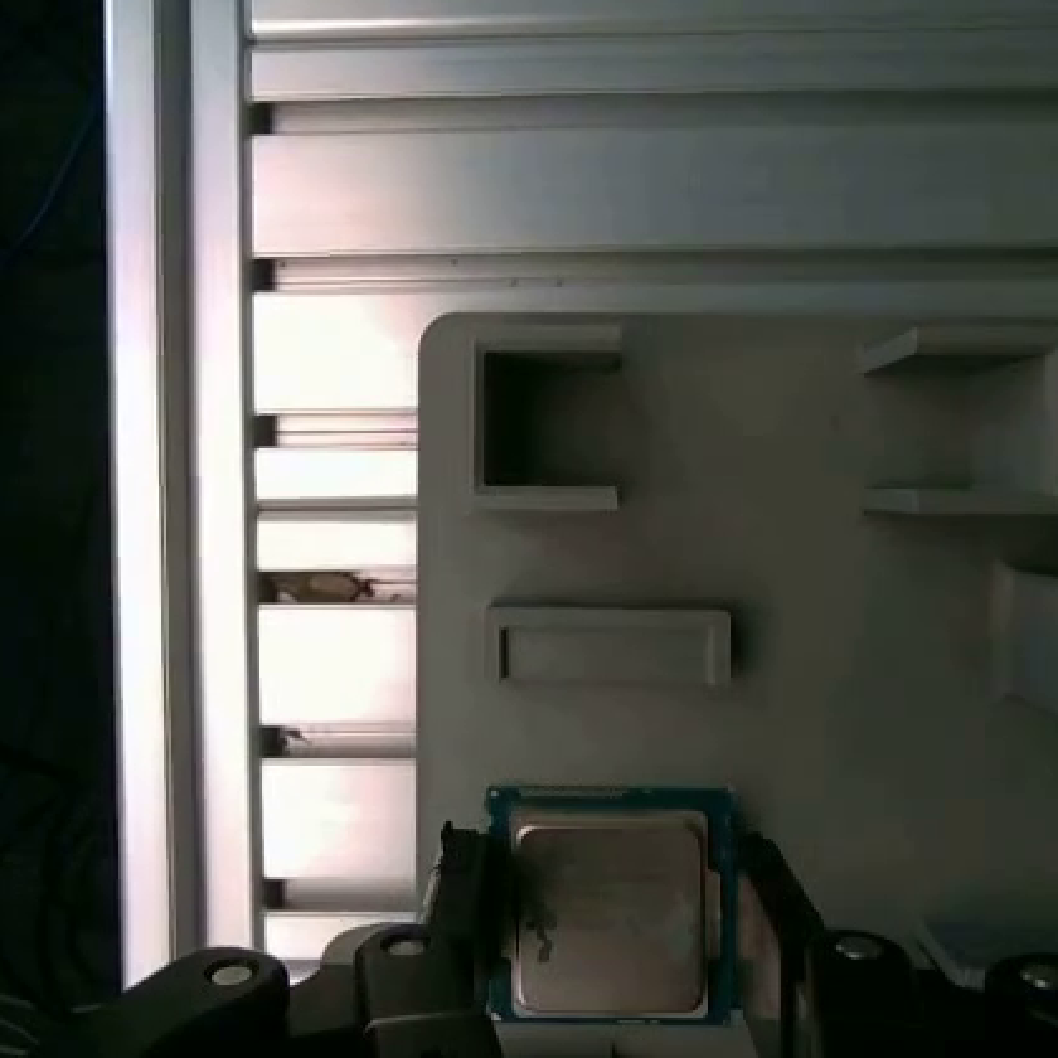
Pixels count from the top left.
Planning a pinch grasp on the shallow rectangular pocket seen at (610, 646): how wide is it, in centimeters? Approximately 2 cm
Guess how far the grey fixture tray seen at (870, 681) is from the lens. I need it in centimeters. Approximately 24 cm
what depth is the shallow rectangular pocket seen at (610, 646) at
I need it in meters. Approximately 0.24 m
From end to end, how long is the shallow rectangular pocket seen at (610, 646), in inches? Approximately 2 in
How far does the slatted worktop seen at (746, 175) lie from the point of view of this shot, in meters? Approximately 0.25 m
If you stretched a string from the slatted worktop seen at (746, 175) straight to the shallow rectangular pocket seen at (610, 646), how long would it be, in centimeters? Approximately 12 cm
